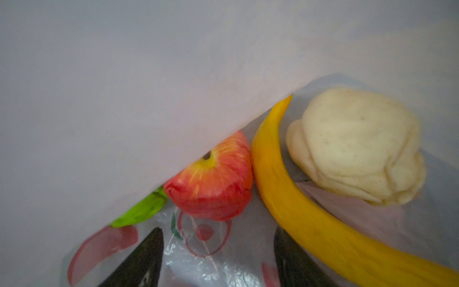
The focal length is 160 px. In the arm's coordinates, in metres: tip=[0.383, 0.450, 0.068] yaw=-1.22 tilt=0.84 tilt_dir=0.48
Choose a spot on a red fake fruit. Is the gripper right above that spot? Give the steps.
Red fake fruit: at (209, 189)
Going straight down, the gripper lands at: (226, 226)
Error right in the picture ≈ -0.002 m
Error up in the picture ≈ 0.023 m
Picture right, in the arm's axes = (cos(yaw), sin(yaw)) = (cos(-1.22), sin(-1.22)) = (0.344, -0.939)
Picture up, in the arm's axes = (-sin(yaw), cos(yaw)) = (0.939, 0.344)
Move = error right × picture right + error up × picture up = -0.002 × (0.344, -0.939) + 0.023 × (0.939, 0.344) = (0.021, 0.010) m
Target = tip + move = (0.383, 0.450) + (0.021, 0.010) = (0.404, 0.460) m
Length of the move = √(0.021² + 0.010²) = 0.023 m
Lined up (within 0.02 m)? 0.023 ≥ 0.02, so no
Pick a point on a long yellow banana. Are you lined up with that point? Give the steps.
Long yellow banana: at (372, 264)
Going straight down, the gripper lands at: (226, 226)
Error right in the picture ≈ 0.089 m
Error up in the picture ≈ -0.016 m
Picture right, in the arm's axes = (cos(yaw), sin(yaw)) = (cos(-1.22), sin(-1.22)) = (0.344, -0.939)
Picture up, in the arm's axes = (-sin(yaw), cos(yaw)) = (0.939, 0.344)
Move = error right × picture right + error up × picture up = 0.089 × (0.344, -0.939) + (-0.016) × (0.939, 0.344) = (0.016, -0.089) m
Target = tip + move = (0.383, 0.450) + (0.016, -0.089) = (0.399, 0.361) m
Length of the move = √(0.016² + (-0.089)²) = 0.090 m
Lined up (within 0.02 m)? 0.090 ≥ 0.02, so no
